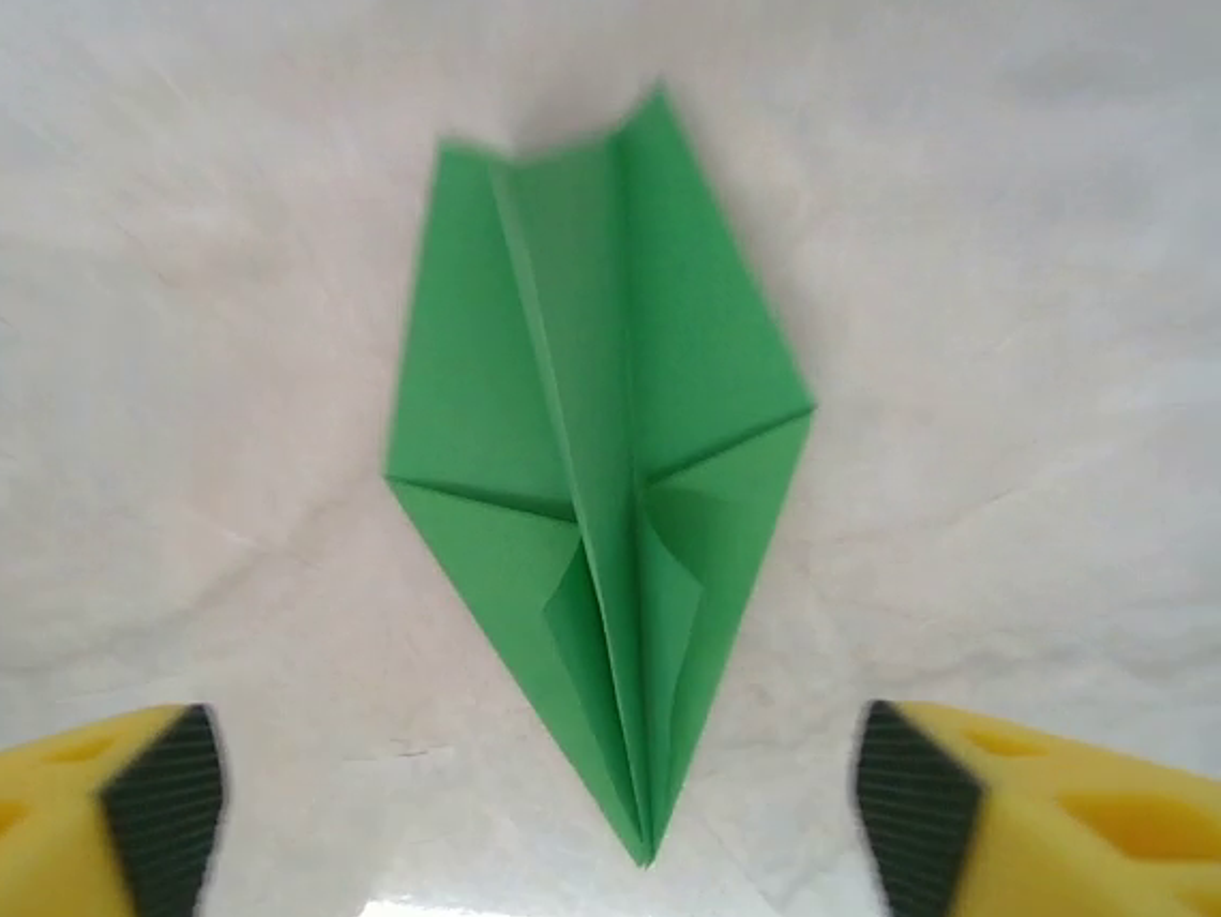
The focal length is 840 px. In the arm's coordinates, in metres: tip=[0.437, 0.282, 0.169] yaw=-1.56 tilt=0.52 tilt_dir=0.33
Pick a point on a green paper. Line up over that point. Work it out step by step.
Green paper: pixel (605, 406)
Going straight down, the gripper lands at: (624, 579)
Gap right in the picture ≈ -0.005 m
Gap up in the picture ≈ 0.045 m
Picture right, in the arm's axes = (cos(yaw), sin(yaw)) = (cos(-1.56), sin(-1.56)) = (0.011, -1.000)
Picture up, in the arm's axes = (-sin(yaw), cos(yaw)) = (1.000, 0.011)
Move = gap right × picture right + gap up × picture up = -0.005 × (0.011, -1.000) + 0.045 × (1.000, 0.011) = (0.045, 0.005) m
New position = tip + move = (0.437, 0.282) + (0.045, 0.005) = (0.482, 0.287) m
Distance to move = √(0.045² + 0.005²) = 0.045 m
Lined up before the move (within 0.02 m)? 0.045 ≥ 0.02, so no
